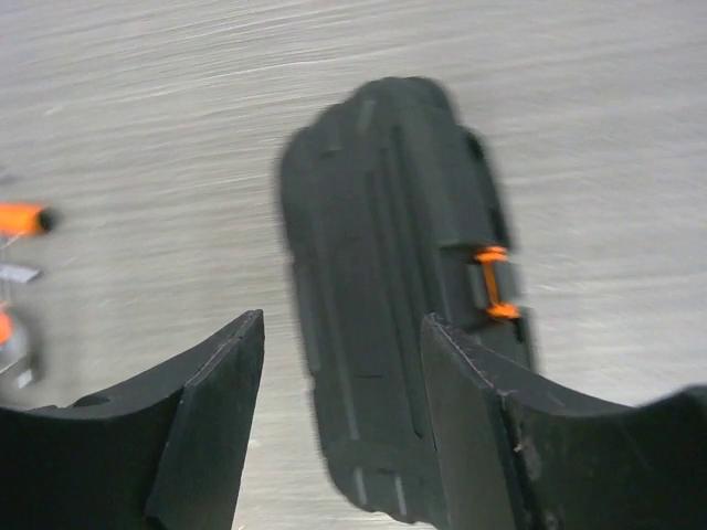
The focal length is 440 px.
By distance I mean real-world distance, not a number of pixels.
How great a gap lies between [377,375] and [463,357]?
18.3 centimetres

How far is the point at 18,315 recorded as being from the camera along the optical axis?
0.40m

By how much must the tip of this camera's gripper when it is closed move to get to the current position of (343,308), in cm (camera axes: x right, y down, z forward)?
(-0.1, 0.8, 14.0)

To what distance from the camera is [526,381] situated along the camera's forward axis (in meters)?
0.09

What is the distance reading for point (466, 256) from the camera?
0.28m

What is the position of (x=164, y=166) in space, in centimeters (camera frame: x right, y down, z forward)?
(-16.6, -9.4, 39.2)

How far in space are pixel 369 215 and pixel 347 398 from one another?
0.12 metres

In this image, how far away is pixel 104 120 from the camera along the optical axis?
404 mm

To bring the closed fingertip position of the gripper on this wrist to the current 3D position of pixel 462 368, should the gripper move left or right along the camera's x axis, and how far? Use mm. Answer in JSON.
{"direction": "right", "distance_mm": 27}

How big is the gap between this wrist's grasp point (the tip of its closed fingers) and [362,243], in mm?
142

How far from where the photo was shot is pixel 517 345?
0.28 meters

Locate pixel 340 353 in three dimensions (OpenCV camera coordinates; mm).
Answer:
(-5, 56, 289)

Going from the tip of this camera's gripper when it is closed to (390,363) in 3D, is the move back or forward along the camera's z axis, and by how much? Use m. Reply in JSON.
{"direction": "forward", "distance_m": 0.124}

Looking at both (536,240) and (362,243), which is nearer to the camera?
(362,243)

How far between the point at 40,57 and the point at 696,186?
59.3 cm

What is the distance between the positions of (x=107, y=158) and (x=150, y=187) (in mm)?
53

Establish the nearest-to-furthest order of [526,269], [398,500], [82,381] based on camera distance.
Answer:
[398,500] < [526,269] < [82,381]

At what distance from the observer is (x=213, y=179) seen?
15.12 inches

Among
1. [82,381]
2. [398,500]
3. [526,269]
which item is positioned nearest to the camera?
[398,500]

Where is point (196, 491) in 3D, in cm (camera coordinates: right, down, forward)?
(-2.9, 4.3, 8.4)

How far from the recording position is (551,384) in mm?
83

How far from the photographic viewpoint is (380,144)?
0.29m

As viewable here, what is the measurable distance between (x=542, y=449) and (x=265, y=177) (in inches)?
13.81

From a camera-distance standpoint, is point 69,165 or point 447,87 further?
point 69,165

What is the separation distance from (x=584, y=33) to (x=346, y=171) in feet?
0.79

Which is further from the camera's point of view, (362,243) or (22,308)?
(22,308)

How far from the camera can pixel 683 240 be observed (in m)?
0.33
